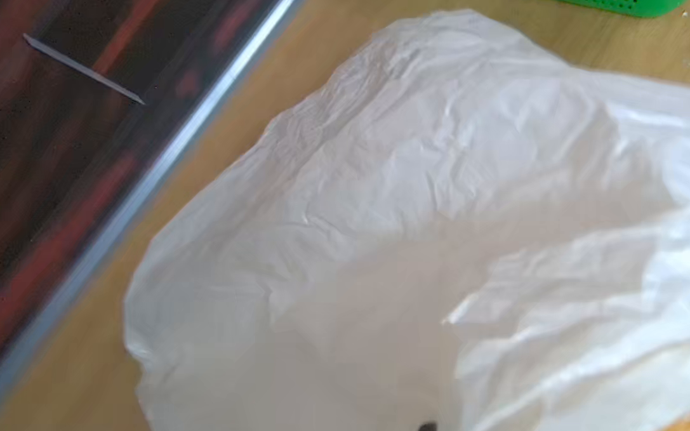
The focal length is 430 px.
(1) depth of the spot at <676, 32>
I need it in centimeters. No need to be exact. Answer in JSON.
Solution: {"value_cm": 30}
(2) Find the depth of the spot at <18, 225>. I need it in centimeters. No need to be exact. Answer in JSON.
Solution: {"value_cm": 49}
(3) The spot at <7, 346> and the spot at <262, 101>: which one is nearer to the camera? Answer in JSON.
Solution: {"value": "spot at <262, 101>"}
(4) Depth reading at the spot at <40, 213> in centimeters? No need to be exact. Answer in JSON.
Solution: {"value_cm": 49}
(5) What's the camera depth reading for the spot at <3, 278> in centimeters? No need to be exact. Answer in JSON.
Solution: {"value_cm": 51}
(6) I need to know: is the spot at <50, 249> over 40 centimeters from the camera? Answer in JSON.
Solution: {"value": true}
